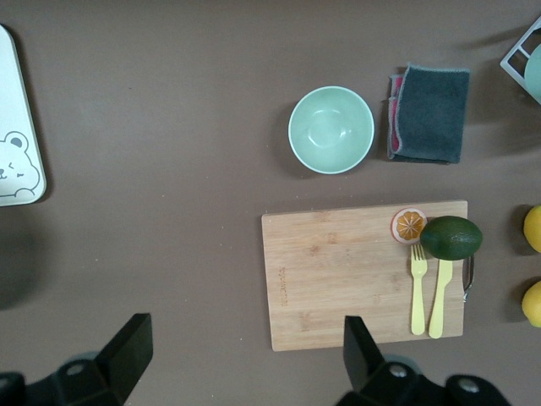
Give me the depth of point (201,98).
Around 496 mm.

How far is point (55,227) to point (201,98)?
Around 319 mm.

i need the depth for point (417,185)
Around 522 mm.

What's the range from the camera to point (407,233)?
Around 516 mm.

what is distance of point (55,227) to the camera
Around 529 mm.

